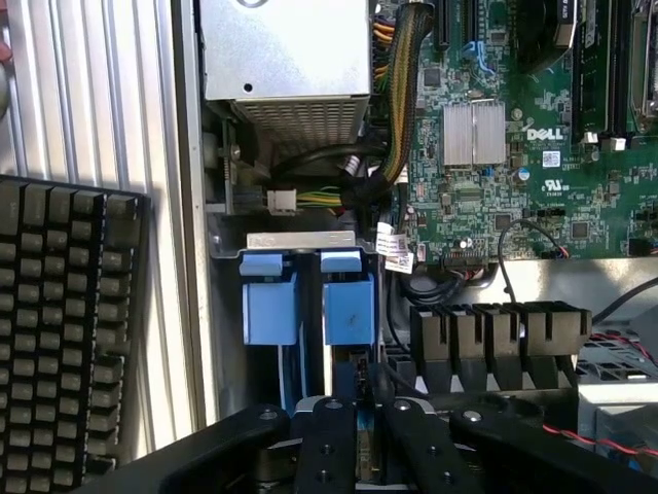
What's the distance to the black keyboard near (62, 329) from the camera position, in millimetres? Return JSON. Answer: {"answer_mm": 305}
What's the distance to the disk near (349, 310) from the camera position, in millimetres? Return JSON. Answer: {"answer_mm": 169}
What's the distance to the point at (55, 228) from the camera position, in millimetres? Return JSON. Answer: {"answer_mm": 297}
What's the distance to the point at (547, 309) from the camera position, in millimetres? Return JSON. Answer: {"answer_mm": 242}
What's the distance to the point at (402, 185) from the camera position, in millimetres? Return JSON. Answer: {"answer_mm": 248}
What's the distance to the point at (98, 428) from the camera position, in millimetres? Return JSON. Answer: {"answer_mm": 307}
